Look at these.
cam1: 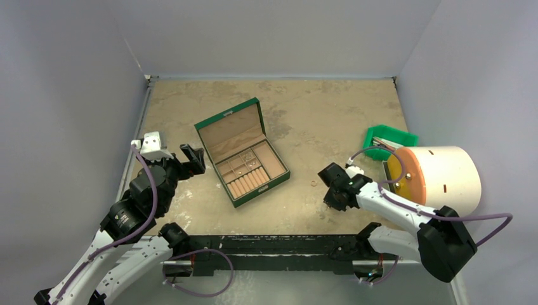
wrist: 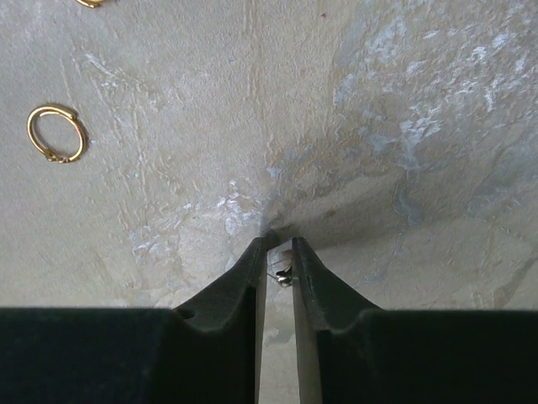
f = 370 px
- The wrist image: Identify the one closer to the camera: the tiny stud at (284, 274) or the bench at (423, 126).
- The bench.
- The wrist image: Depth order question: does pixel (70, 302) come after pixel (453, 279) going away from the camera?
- Yes.
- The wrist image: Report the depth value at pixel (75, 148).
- ~5.6 inches.
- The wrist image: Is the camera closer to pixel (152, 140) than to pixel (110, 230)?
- Yes.
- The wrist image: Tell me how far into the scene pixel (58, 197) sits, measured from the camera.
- ~6.1 inches.
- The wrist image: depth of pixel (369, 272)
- ~6.0 inches.
